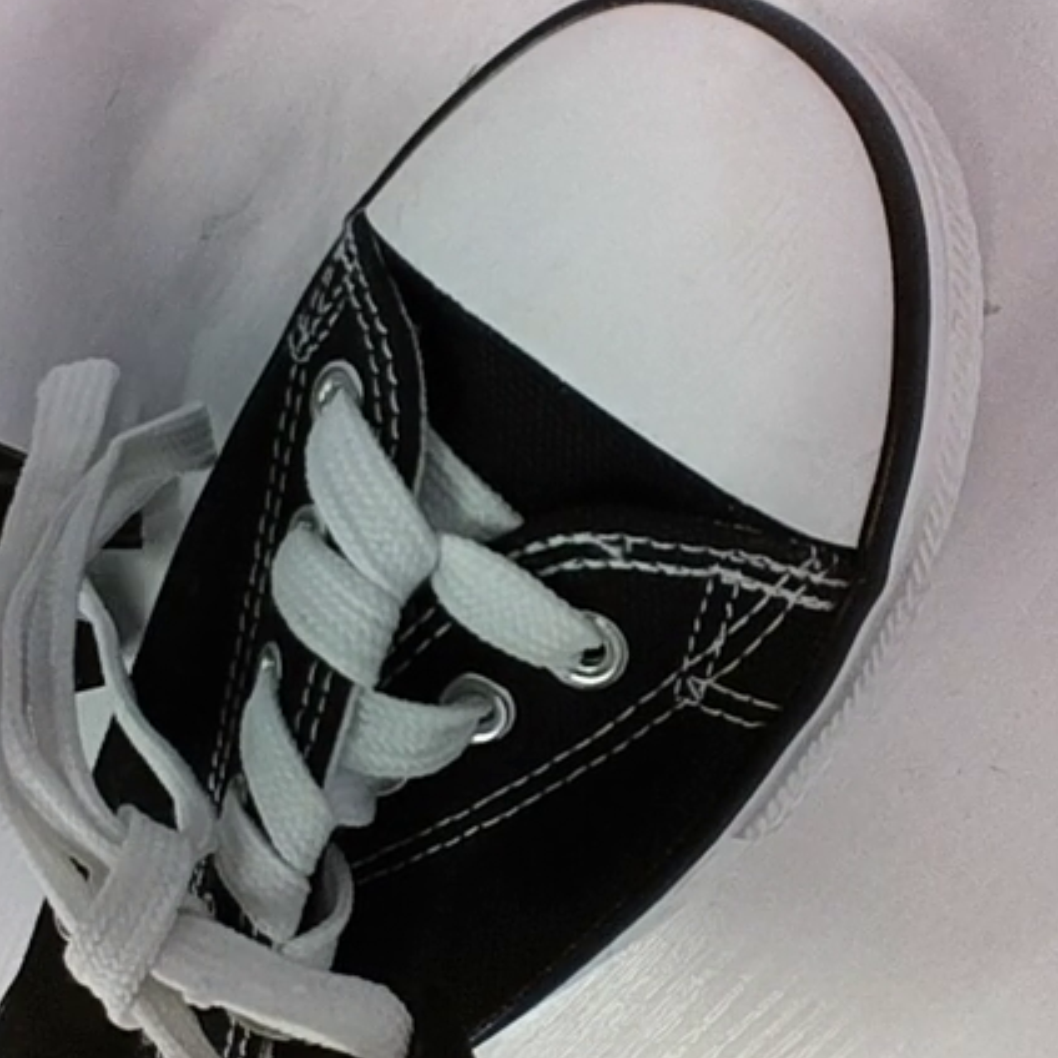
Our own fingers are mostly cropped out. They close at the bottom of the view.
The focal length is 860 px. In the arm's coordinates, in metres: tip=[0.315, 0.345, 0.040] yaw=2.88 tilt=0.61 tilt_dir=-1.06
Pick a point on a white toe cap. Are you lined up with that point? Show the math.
White toe cap: at (672, 255)
Where the gripper would land, going straight down: (471, 958)
Gap right in the picture: about 0.027 m
Gap up in the picture: about 0.083 m
Picture right, in the arm's axes = (cos(yaw), sin(yaw)) = (cos(2.88), sin(2.88)) = (-0.966, 0.259)
Picture up, in the arm's axes = (-sin(yaw), cos(yaw)) = (-0.259, -0.966)
Move = gap right * picture right + gap up * picture up = 0.027 * (-0.966, 0.259) + 0.083 * (-0.259, -0.966) = (-0.048, -0.073) m
Goal = tip + move = (0.315, 0.345) + (-0.048, -0.073) = (0.267, 0.272) m
Length of the move = sqrt((-0.048)^2 + (-0.073)^2) = 0.087 m
Lined up (within 0.02 m)? 0.087 >= 0.02, so no
